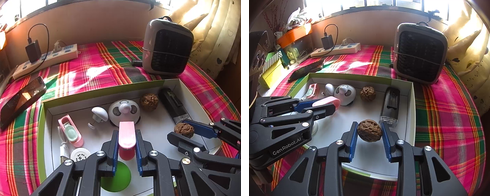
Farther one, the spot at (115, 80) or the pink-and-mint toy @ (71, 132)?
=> spot at (115, 80)
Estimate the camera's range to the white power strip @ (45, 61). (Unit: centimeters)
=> 24.8
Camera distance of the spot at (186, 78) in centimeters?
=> 25.8
